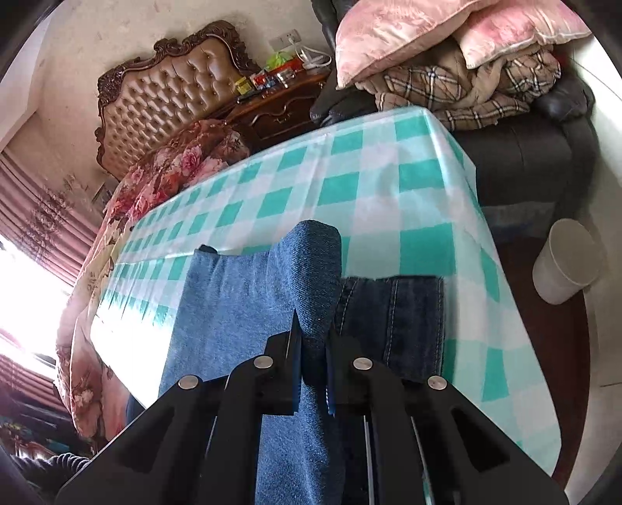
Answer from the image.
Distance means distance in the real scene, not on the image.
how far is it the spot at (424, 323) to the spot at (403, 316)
Around 0.7 inches.
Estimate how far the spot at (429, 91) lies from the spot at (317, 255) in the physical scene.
Around 22.7 inches.
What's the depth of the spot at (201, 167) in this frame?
Around 43.0 inches.
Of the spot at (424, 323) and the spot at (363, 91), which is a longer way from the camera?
The spot at (363, 91).
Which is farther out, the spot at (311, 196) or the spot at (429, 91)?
The spot at (429, 91).
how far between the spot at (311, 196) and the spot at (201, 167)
Around 40.2 inches.
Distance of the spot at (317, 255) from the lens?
Around 4.8 inches.
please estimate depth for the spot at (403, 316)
Around 6.3 inches.
